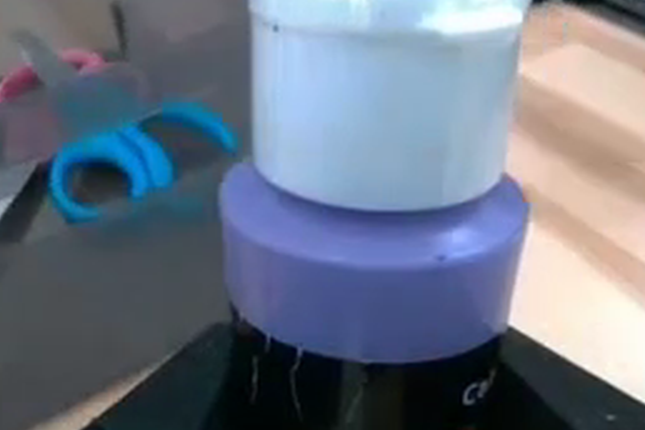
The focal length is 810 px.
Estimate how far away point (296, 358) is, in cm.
8.2
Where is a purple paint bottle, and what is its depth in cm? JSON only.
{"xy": [373, 208], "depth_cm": 7.7}
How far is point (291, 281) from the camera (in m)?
0.078
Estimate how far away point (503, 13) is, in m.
0.072
